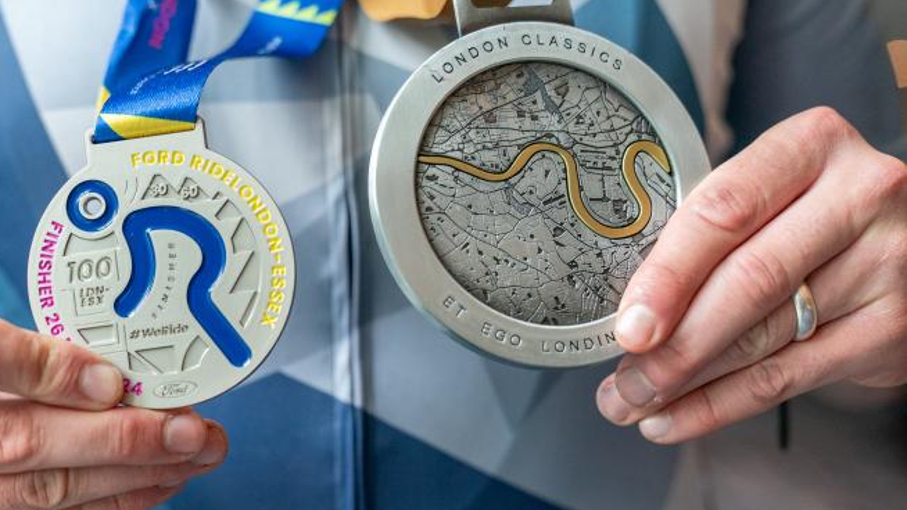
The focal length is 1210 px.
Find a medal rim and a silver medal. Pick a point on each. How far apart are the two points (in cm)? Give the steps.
Medal rim: at (405, 205), depth ≈ 35.6 cm
Silver medal: at (164, 266), depth ≈ 35.2 cm
Gap across the image ≈ 7.3 cm
Depth gap = 35.6 − 35.2 = 0.4 cm
Distance = √(gap across the image² + depth gap²) = √(7.3² + 0.4²) = 7.3 cm
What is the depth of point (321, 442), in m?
0.428
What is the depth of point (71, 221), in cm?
35.0
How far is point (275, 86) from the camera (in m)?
0.420
